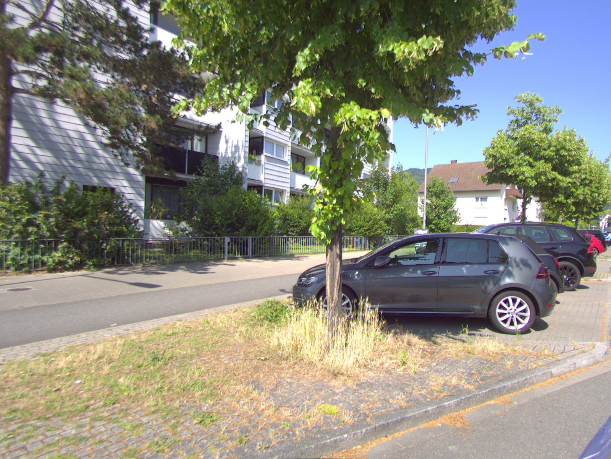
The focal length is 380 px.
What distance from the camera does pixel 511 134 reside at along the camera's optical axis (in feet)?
42.9

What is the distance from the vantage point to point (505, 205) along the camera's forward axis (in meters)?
52.4

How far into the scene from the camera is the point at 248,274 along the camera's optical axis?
1047cm

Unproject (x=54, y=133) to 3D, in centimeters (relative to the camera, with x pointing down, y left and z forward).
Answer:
(-343, 932, 1446)

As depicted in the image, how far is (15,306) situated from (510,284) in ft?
25.2

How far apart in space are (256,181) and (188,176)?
3538mm

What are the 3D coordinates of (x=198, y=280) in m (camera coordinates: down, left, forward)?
(1.17, 2.52, 9.13)

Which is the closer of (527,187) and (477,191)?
(527,187)

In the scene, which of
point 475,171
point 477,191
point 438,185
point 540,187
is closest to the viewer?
point 540,187

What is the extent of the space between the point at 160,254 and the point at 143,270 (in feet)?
13.9

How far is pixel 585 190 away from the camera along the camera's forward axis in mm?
19819

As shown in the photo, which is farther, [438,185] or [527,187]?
[438,185]

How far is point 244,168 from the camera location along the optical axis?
17.1 meters

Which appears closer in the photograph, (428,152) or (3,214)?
(3,214)

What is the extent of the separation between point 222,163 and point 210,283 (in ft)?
40.6

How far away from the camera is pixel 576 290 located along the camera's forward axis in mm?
9501

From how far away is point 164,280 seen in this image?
9.01 meters

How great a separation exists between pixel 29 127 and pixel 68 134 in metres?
1.20

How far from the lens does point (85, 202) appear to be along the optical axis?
10.9 m

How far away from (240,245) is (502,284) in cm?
1090

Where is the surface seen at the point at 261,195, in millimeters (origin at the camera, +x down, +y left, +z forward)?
(-1335, 1793, 15559)

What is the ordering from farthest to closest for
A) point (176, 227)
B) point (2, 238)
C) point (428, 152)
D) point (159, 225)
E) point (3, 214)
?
point (428, 152)
point (159, 225)
point (176, 227)
point (2, 238)
point (3, 214)

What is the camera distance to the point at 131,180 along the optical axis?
16.6 m
